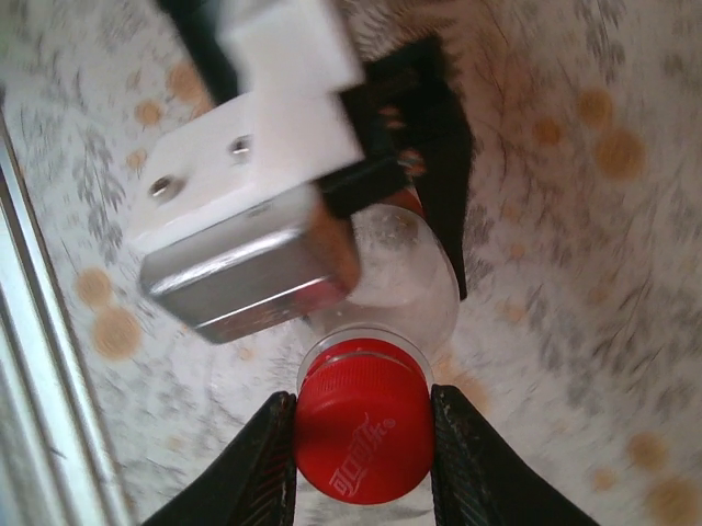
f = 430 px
**Question:** the red cap, width
Round it.
**Answer:** 3 centimeters

